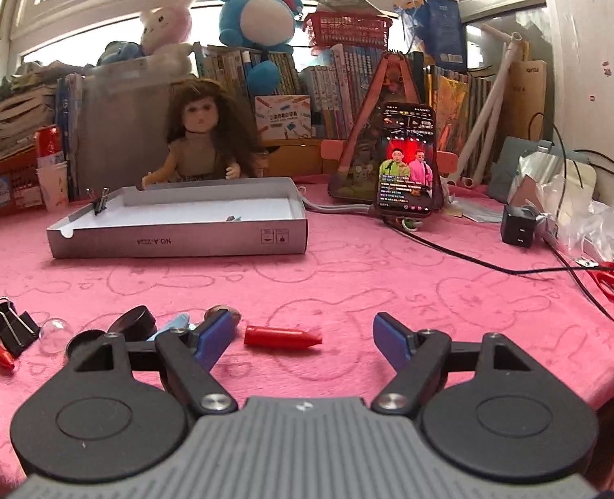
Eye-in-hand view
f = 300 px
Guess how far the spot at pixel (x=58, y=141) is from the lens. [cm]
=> 43.5 cm
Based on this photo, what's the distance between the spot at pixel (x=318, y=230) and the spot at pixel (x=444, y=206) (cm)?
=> 24.4 cm
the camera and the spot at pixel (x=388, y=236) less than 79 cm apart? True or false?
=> true
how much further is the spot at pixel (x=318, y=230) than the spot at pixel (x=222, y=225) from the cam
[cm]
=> 8.5 cm
